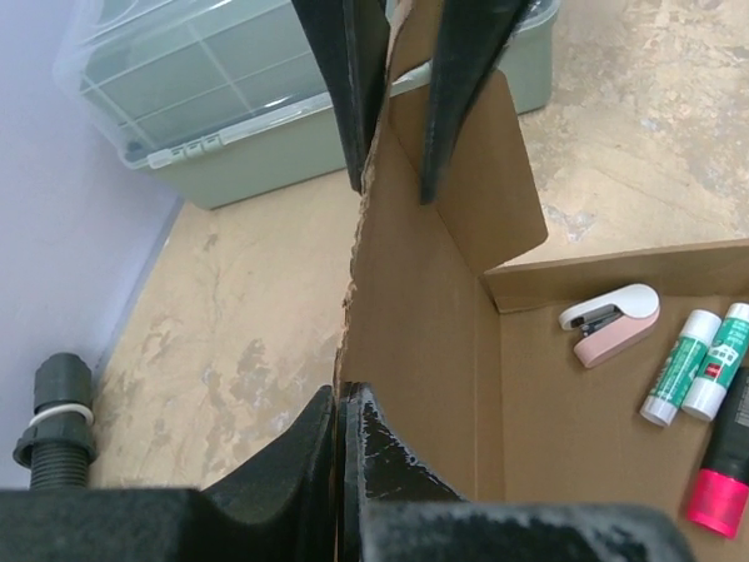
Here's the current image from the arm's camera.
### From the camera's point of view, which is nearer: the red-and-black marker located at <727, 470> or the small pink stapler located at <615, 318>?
the red-and-black marker

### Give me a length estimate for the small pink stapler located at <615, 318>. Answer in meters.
roughly 0.056 m

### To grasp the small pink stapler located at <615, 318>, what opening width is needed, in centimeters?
roughly 3.8 cm

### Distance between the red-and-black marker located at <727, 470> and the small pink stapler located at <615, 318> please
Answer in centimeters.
roughly 11.4 cm

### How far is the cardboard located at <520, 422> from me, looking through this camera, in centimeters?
roughly 38.9 cm

